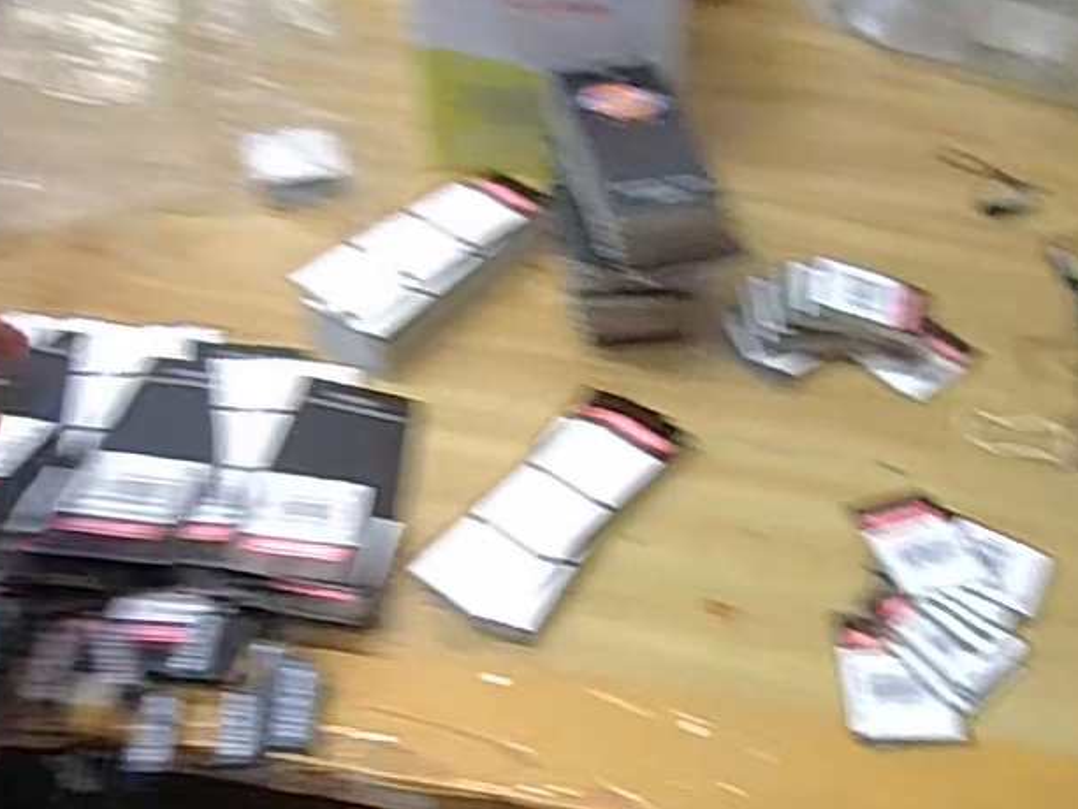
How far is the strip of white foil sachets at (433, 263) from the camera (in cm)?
46.5
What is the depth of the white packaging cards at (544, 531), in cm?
39.8
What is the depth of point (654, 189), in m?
0.425
